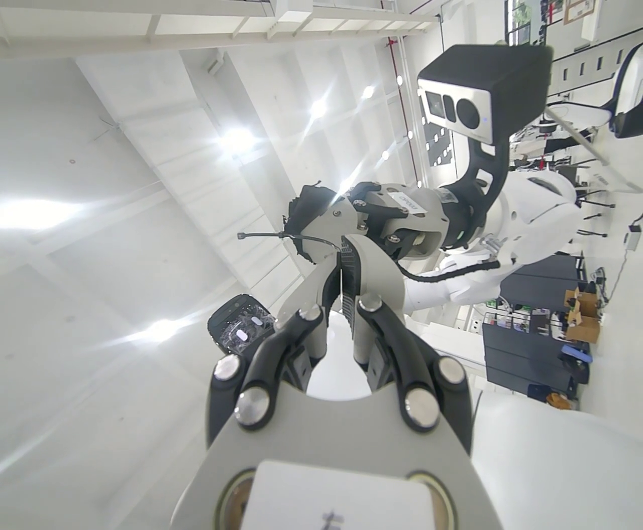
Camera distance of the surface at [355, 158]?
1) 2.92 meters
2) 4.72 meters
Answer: 2
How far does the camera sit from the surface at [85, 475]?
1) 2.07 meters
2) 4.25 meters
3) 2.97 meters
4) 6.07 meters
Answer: 1
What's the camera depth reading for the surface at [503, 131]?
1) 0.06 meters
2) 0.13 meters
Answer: 2
